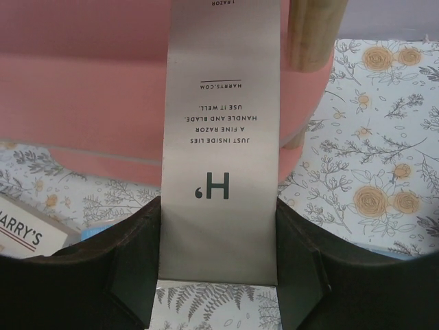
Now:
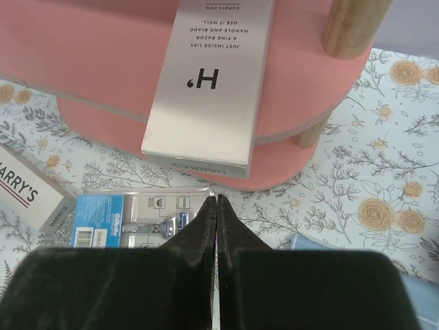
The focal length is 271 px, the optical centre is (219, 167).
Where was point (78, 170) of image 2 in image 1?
[77, 205]
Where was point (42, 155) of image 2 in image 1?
[40, 196]
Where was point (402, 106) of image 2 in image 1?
[379, 92]
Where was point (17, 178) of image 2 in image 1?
[19, 224]
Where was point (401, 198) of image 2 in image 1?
[392, 181]
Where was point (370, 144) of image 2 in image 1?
[355, 134]
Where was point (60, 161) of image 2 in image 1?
[59, 200]
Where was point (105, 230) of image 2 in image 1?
hidden
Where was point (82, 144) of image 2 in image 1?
[77, 178]
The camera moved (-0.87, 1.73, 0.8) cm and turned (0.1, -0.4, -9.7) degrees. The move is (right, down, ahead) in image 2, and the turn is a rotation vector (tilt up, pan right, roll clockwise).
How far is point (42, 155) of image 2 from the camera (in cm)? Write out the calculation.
In image 1: (40, 196)
Lens distortion: small
Without the rotation = (40, 196) rotated by (-0.1, 0.4, 9.7) degrees = (40, 166)
Disparity in y = 166 - 155 = 11 px
Pixels from centre = 166 - 167 = -1 px
Depth = (focal length * move down - pixels from centre * move ahead) / disparity = (271 * 1.73 - (-1) * 0.8) / 11 = (468.83 - (-0.8)) / 11 = 469.63 / 11 = 42.7 cm
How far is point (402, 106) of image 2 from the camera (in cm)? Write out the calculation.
In image 1: (379, 92)
Lens distortion: small
Without the rotation = (379, 92) rotated by (-0.1, 0.4, 9.7) degrees = (392, 120)
Disparity in y = 120 - 106 = 14 px
Pixels from centre = 120 - 167 = -47 px
Depth = (focal length * move down - pixels from centre * move ahead) / disparity = (271 * 1.73 - (-47) * 0.8) / 14 = (468.83 - (-37.6)) / 14 = 506.43 / 14 = 36.2 cm
